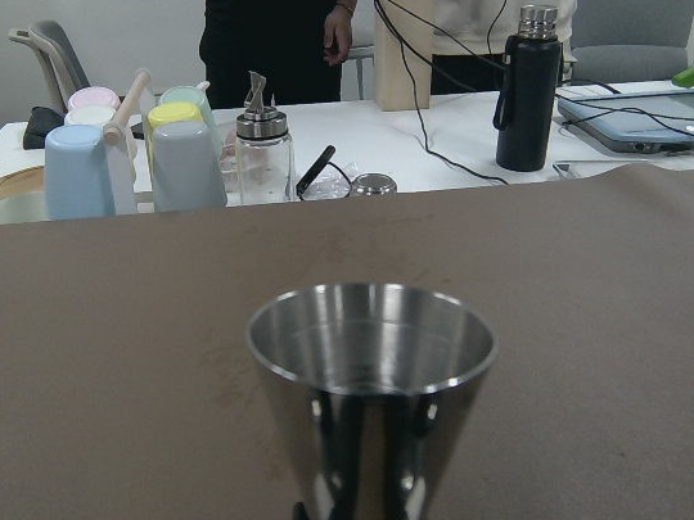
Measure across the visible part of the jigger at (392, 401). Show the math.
True size ~ 6.4 cm
Edge pixels: (270, 401), (472, 401)
Size in the image = 472 - 270 = 202 px
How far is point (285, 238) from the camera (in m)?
0.494
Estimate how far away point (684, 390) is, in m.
0.326
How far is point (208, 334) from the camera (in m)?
0.383
